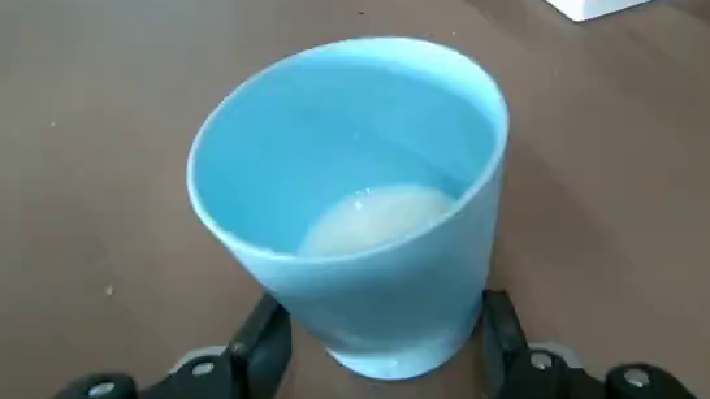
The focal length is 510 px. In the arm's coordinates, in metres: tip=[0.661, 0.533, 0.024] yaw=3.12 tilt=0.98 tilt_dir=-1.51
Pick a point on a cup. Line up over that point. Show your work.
Cup: at (350, 204)
Spot straight below the gripper: (399, 334)
Gap right in the image ≈ -0.013 m
Gap up in the image ≈ 0.033 m
Image right, in the arm's axes = (cos(yaw), sin(yaw)) = (cos(3.12), sin(3.12)) = (-1.000, 0.022)
Image up, in the arm's axes = (-sin(yaw), cos(yaw)) = (-0.022, -1.000)
Move = gap right · image right + gap up · image up = -0.013 · (-1.000, 0.022) + 0.033 · (-0.022, -1.000) = (0.012, -0.033) m
Goal = tip + move = (0.661, 0.533) + (0.012, -0.033) = (0.673, 0.500) m
Length of the move = √(0.012² + (-0.033)²) = 0.035 m
Lined up before moving (within 0.02 m)? 0.035 ≥ 0.02, so no
